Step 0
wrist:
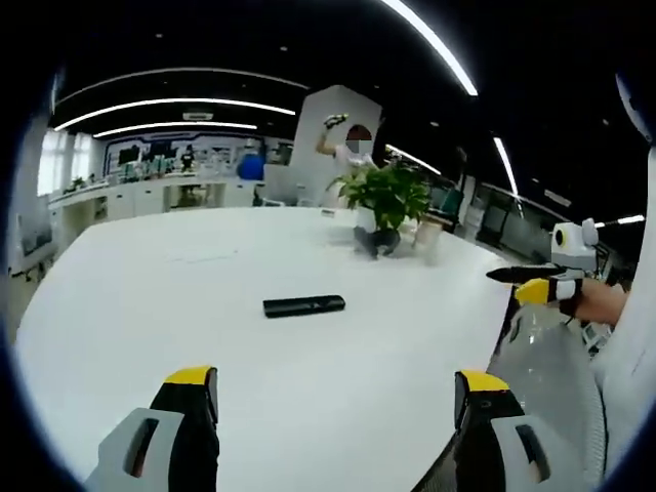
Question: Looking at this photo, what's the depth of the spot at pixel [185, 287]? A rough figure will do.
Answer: Around 348 millimeters

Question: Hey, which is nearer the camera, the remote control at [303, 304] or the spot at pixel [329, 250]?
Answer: The remote control at [303, 304]

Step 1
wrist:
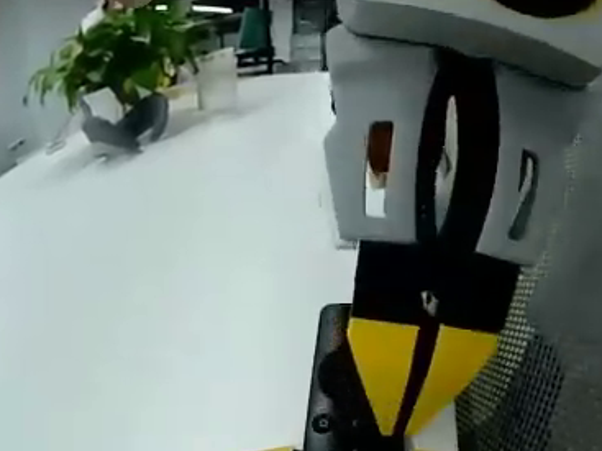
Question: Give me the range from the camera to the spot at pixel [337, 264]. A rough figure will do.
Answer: Around 231 millimeters

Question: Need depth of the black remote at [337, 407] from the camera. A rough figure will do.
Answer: Around 118 millimeters

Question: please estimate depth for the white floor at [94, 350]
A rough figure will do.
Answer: Around 181 millimeters

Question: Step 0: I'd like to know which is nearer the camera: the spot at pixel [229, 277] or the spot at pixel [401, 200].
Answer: The spot at pixel [229, 277]

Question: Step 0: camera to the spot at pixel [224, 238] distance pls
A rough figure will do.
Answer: Around 609 millimeters

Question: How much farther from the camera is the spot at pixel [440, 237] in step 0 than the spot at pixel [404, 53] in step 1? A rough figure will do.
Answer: 1205 millimeters

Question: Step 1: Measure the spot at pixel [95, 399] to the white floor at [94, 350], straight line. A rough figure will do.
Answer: Around 39 millimeters

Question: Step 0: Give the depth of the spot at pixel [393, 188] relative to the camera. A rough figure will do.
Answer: Around 702 millimeters

